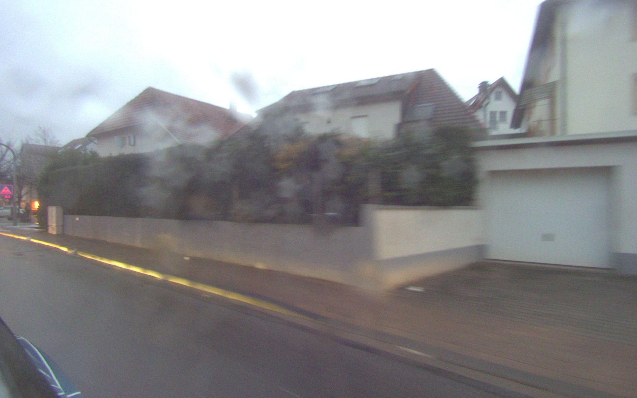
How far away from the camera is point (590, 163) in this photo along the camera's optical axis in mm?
7007

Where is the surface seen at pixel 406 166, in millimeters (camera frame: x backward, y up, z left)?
(-5948, 561, -1548)

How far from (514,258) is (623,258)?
1.88 metres

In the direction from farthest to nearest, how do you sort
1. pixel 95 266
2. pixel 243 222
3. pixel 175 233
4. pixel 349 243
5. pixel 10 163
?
pixel 10 163, pixel 175 233, pixel 95 266, pixel 243 222, pixel 349 243

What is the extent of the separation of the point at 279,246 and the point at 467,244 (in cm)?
407

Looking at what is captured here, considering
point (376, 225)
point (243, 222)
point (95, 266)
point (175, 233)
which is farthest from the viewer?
point (175, 233)

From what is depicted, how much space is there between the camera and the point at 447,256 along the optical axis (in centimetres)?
678

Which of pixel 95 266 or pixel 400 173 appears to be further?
pixel 95 266

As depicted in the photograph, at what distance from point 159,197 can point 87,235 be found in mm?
7032

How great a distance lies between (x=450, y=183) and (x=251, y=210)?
4.24 metres

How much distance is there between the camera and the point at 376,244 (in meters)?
5.36

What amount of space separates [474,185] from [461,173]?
72 centimetres

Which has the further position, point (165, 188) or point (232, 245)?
point (165, 188)

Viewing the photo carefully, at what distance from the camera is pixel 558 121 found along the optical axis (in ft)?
48.1

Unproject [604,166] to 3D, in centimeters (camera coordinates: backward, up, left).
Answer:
(-708, 66, -594)

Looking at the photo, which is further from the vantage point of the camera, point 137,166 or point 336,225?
point 137,166

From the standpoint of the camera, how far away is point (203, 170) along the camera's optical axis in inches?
335

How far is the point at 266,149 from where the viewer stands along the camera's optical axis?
30.1ft

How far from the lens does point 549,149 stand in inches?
287

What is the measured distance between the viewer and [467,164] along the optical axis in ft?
23.2

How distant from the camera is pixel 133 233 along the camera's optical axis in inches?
451

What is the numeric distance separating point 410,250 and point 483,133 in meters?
3.63

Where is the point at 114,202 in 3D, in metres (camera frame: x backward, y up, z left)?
(-12.27, -0.14, 7.54)
